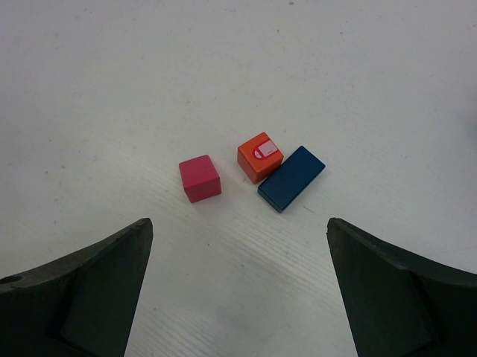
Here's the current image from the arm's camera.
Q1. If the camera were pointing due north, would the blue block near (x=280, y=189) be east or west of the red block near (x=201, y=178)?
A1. east

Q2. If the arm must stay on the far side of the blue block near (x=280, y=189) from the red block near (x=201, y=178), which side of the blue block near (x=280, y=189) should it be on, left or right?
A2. right

